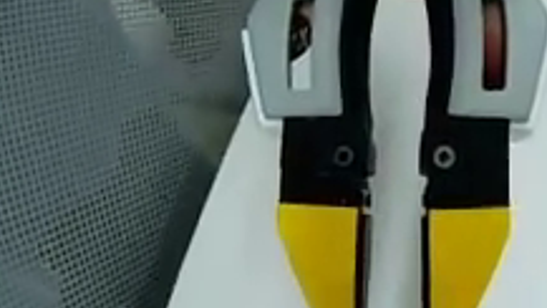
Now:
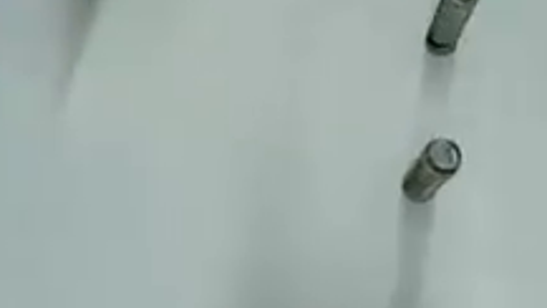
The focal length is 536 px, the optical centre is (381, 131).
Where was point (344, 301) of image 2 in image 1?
out of view
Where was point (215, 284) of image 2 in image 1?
out of view
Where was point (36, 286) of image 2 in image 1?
out of view
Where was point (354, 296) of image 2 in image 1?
out of view
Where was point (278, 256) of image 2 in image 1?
out of view
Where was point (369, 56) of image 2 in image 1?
out of view
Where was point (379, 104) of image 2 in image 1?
out of view
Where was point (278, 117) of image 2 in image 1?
out of view
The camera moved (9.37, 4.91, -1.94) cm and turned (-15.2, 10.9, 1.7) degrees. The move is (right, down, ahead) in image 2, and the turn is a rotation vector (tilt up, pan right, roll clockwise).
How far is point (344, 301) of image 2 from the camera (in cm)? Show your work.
Same point in image 1: out of view, so can't triangulate
Estimated depth: about 23.0 cm
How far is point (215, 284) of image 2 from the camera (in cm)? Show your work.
Same point in image 1: out of view, so can't triangulate
Estimated depth: about 22.6 cm
